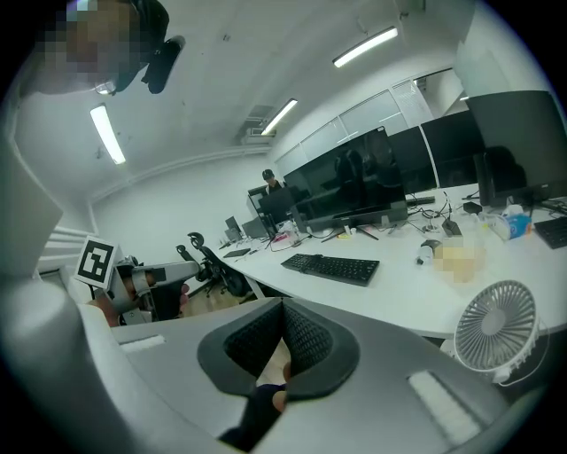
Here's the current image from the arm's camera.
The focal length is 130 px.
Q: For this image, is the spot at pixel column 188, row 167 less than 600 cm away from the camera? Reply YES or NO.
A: YES
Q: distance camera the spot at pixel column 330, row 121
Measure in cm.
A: Its depth is about 242.2 cm.
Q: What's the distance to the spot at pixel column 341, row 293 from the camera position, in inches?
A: It's about 14.5 in away.
